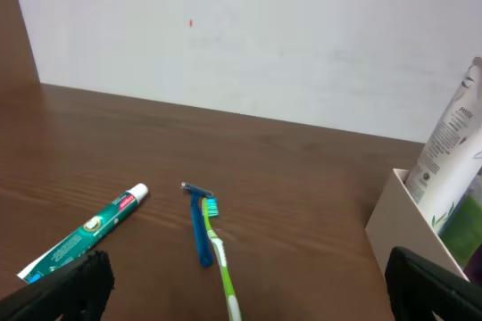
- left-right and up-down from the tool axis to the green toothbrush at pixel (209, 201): Left: 40 mm, down: 130 mm
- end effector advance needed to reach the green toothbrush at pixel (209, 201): 228 mm
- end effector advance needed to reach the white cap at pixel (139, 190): 224 mm
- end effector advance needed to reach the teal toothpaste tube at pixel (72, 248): 139 mm
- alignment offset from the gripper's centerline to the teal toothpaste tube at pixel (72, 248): Left: 161 mm, down: 124 mm
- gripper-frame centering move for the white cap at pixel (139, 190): Left: 122 mm, down: 112 mm
